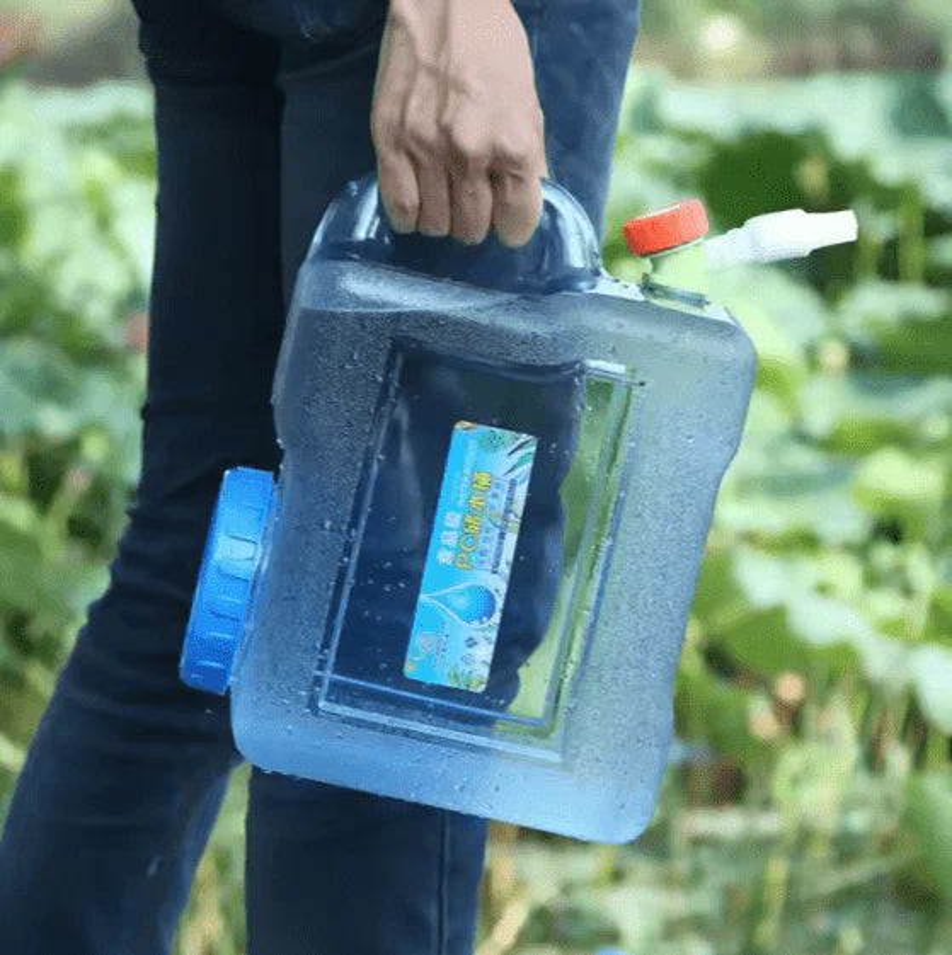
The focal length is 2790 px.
<question>How about the white plastic spigot at pixel (780, 237), does it exceed 0.04ft across?</question>
<answer>yes</answer>
<question>Report the depth value at the red bottle cap at pixel (666, 228). A rough figure will do.</question>
<answer>5ft</answer>
<question>Before I pick it up, is the product label sticker at pixel (469, 557) wider than 0.06ft?</question>
<answer>yes</answer>
<question>What's the depth to the transparent plastic water container at pixel (472, 525)? A rough figure will do.</question>
<answer>5ft</answer>
